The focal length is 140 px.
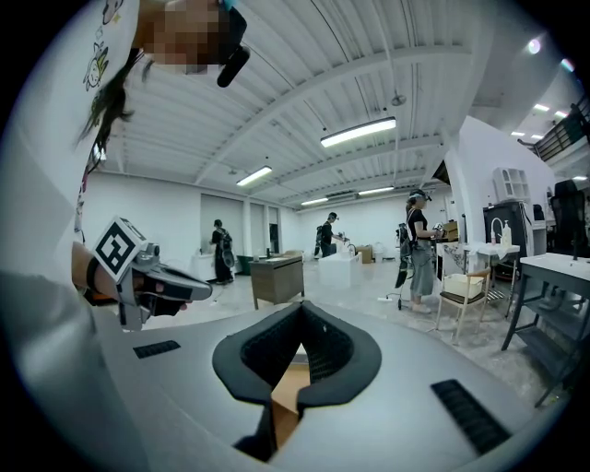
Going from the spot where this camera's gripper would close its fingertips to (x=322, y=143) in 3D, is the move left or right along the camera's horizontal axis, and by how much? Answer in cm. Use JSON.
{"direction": "right", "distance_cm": 31.7}

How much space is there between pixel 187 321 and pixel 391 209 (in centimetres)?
613.2

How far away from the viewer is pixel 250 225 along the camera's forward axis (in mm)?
4748

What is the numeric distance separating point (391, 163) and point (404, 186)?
1720 millimetres

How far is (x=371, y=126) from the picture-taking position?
4.955ft

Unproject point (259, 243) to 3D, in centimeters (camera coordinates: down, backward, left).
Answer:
(31.9, -502.2, 159.8)

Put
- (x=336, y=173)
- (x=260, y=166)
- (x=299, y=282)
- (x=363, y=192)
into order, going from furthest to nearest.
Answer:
(x=363, y=192) → (x=336, y=173) → (x=260, y=166) → (x=299, y=282)

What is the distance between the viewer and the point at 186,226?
298.4cm

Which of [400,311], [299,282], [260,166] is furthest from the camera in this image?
[260,166]

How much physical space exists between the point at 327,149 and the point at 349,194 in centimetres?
257.7

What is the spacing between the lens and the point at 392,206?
4.542m

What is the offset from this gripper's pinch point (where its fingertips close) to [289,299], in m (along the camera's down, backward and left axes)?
(0.923, -1.902, 0.187)

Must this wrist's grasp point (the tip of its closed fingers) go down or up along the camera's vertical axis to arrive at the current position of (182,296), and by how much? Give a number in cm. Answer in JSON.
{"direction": "down", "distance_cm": 3.0}

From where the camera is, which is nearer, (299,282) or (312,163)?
(299,282)

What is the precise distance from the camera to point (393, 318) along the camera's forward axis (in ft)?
4.479

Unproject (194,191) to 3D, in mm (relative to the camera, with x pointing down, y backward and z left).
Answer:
(-1227, -3219, 2999)

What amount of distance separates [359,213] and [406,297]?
3.850m

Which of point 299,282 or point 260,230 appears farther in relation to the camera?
point 260,230

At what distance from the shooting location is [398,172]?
11.321ft

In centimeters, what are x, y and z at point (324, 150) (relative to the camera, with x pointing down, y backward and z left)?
(-179.6, -267.3, -45.3)

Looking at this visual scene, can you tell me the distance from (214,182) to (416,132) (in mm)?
5025

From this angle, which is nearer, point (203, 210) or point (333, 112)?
point (333, 112)

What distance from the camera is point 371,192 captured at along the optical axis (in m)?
4.372

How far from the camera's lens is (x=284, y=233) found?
16.969 feet

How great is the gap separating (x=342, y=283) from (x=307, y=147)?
9.377ft

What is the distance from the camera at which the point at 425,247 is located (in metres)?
1.273

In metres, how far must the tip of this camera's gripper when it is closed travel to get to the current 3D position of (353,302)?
2.266
